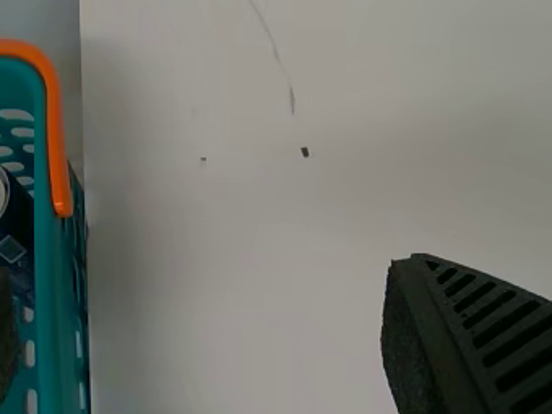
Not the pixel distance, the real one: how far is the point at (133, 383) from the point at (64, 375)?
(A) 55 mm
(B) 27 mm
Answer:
(A) 55 mm
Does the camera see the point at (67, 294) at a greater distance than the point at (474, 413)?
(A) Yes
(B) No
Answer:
(A) Yes
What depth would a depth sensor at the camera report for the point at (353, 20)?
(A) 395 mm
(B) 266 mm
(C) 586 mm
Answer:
(A) 395 mm
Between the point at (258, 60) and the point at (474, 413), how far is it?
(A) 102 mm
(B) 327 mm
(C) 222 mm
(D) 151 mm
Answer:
(B) 327 mm
